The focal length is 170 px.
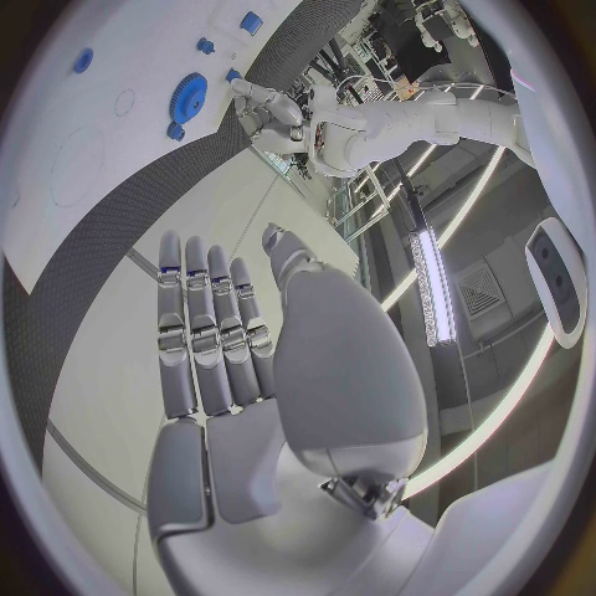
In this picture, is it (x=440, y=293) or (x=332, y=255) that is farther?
(x=332, y=255)

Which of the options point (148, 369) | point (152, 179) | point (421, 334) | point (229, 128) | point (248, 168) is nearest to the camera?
point (152, 179)

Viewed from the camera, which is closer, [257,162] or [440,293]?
[440,293]

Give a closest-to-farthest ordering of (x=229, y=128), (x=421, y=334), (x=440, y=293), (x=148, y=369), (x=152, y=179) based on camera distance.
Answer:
(x=152, y=179) → (x=229, y=128) → (x=440, y=293) → (x=148, y=369) → (x=421, y=334)

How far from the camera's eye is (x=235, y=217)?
119.1 centimetres

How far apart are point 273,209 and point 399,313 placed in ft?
7.019

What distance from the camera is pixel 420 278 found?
1.810 feet

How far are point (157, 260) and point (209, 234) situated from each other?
38.5 cm

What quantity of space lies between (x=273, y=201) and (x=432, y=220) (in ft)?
10.019

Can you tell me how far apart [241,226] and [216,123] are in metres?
1.019

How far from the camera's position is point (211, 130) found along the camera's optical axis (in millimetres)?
250

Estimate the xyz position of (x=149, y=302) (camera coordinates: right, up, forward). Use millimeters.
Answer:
(-823, -22, 769)

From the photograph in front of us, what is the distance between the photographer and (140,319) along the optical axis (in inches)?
29.01

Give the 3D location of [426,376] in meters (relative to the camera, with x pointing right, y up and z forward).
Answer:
(1.635, -0.776, 1.592)

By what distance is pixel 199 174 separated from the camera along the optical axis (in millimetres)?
339

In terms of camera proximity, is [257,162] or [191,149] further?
[257,162]

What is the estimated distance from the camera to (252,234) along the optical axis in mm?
1258

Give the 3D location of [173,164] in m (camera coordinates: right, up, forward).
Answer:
(-0.204, 0.182, 0.212)

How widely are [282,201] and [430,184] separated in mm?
3296

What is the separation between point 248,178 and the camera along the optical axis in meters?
1.182

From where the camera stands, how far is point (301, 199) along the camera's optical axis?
129.9cm

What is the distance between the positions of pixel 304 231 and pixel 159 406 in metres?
1.488

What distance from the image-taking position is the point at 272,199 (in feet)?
4.138
